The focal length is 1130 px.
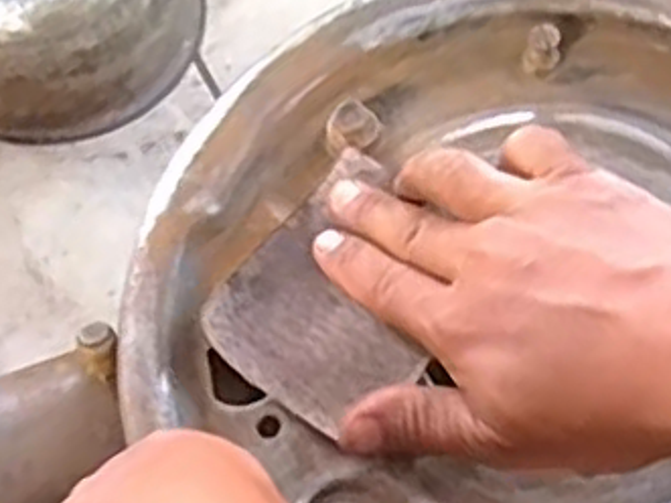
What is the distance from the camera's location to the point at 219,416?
40.6cm

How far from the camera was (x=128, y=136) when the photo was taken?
875mm

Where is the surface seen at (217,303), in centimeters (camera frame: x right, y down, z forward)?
(-4.3, 1.9, 40.8)

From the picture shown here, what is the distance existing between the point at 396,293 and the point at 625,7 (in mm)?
154

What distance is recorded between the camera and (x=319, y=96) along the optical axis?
45.4 cm

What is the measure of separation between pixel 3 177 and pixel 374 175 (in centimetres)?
49.6

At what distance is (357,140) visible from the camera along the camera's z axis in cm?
44.0

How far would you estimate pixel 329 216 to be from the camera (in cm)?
42.7

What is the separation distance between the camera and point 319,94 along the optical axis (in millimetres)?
454

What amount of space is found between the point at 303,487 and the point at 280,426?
2.4 cm

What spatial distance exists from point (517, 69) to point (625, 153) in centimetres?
5.6

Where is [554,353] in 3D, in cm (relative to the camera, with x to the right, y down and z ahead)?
(6.4, 3.0, 33.1)

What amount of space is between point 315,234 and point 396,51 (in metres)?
0.085

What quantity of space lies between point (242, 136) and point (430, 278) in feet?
0.353

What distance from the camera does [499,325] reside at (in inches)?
13.53

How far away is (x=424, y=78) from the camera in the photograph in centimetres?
45.9

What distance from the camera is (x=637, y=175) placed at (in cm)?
42.6

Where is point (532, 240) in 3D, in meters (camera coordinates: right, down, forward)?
(0.060, -0.003, 0.350)
